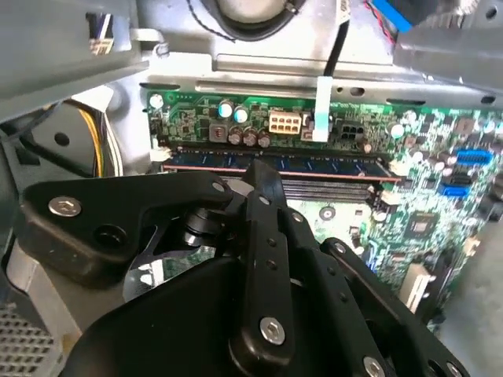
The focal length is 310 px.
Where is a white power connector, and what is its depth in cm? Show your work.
Pixel: (283, 121)
Edges: (269, 121), (301, 124)
Apparent span = sqrt((301 - 269)^2 + (124 - 121)^2) = 32 px
Physical span: about 1.9 cm
Depth = focal length * physical span / apparent span = 310 * 1.9 / 32 = 18.4 cm
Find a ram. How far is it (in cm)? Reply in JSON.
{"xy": [330, 165], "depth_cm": 18.5}
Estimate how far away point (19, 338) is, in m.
0.136
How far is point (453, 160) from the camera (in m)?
0.195
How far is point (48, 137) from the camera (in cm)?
21.1
